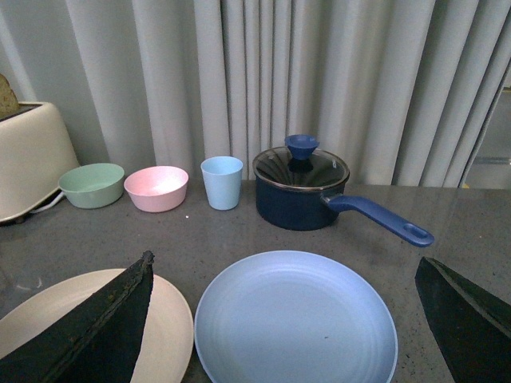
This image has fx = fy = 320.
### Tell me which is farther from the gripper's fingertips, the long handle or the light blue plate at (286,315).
long handle

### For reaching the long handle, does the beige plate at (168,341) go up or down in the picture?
up

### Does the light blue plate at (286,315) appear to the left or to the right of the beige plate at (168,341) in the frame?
right

